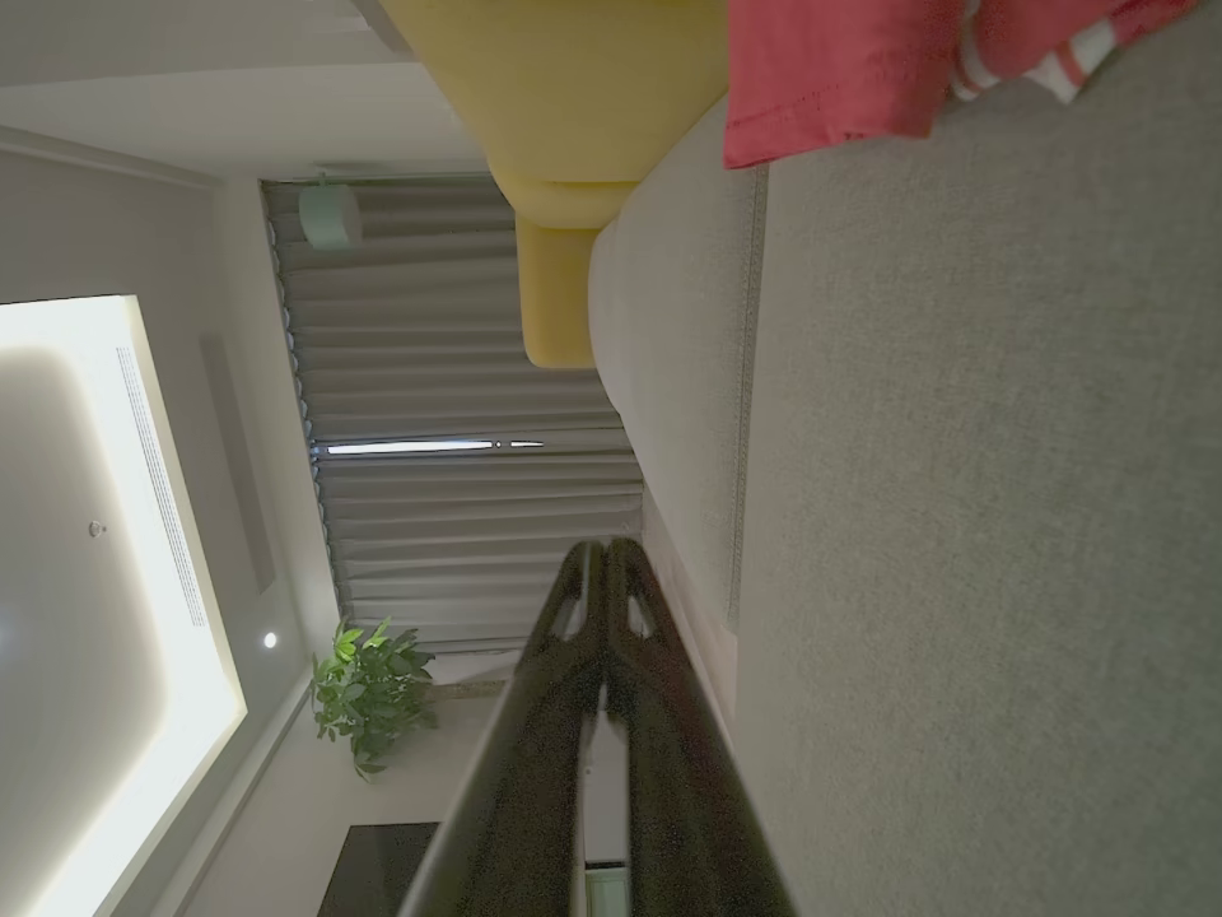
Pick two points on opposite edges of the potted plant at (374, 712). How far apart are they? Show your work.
Physical size ≈ 71.9 cm
Edges: (368, 637), (379, 772)
Size in the image = √((379 - 368)² + (772 - 637)²) = 135 px
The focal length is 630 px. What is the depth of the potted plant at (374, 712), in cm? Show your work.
Distance from the camera = focal length · physical size / size in the image = 630 · 71.9 / 135 = 335.5 cm
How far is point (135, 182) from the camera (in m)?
2.629
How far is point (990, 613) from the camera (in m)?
0.164
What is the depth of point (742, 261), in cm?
52.6
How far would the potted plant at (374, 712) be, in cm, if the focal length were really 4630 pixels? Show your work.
Distance from the camera = focal length · physical size / size in the image = 4630 · 71.9 / 135 = 2465.9 cm
